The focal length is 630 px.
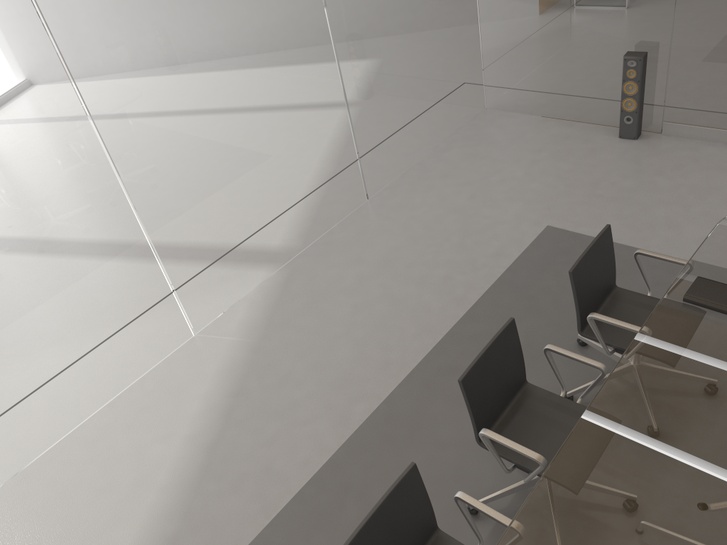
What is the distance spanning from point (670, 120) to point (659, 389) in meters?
3.54

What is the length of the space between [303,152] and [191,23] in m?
1.25

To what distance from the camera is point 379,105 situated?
511 cm

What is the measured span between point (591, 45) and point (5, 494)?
5296mm

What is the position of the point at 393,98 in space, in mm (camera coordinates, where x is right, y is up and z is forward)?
(250, 1439, 5218)

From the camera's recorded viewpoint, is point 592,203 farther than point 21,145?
Yes

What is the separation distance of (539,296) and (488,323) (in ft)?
1.30

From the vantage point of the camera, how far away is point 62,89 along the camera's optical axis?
324cm

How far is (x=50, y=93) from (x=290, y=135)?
1.67 meters

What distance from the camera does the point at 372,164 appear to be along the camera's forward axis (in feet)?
17.2

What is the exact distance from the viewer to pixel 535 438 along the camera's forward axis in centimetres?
266

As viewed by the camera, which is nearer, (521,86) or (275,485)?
(275,485)

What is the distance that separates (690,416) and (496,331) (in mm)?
1599

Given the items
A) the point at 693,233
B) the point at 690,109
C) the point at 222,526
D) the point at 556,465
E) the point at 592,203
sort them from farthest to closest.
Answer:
1. the point at 690,109
2. the point at 592,203
3. the point at 693,233
4. the point at 222,526
5. the point at 556,465

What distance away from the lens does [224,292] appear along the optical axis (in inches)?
175

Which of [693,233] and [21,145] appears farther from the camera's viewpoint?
[693,233]

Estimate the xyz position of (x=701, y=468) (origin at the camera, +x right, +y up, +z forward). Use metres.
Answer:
(1.13, -0.65, 2.10)

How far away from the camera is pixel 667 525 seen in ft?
6.48

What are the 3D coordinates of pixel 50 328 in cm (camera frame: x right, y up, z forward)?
(-176, -32, 355)

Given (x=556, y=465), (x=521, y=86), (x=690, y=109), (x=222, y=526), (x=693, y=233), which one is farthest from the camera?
(x=521, y=86)

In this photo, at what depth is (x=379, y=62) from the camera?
16.3 feet

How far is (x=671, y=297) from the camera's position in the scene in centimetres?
275

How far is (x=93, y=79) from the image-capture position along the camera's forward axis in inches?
131
